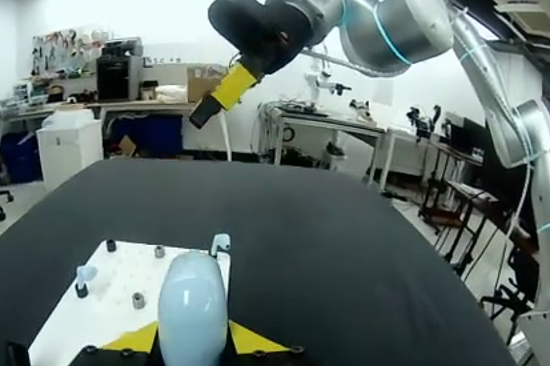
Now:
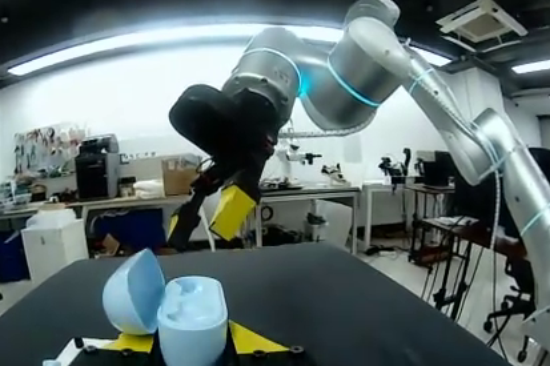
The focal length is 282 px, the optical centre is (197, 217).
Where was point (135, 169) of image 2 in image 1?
[158, 73]
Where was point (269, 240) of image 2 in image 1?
[287, 160]
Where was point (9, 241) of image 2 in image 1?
[23, 142]
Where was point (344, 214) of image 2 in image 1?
[364, 152]
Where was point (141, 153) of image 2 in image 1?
[166, 59]
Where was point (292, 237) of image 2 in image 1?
[310, 162]
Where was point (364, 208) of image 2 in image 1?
[385, 151]
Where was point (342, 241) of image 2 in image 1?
[359, 178]
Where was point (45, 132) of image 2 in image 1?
[66, 34]
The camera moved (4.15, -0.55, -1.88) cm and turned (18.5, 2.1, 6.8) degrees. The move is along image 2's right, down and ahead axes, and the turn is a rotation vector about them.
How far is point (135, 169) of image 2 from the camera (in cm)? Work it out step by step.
Match in image 1: (158, 73)
Lens distortion: too large to triangulate
Depth by eye ≈ 302.0 cm
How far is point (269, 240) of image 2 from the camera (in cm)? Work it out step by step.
Match in image 1: (287, 160)
Lens distortion: small
With the camera's turn undone = (287, 160) rotated by (-18.5, -2.1, -6.8) degrees = (272, 243)
Shift in x = 272 - 269 = 3 px, too small to triangulate
Depth by eye ≈ 275.4 cm
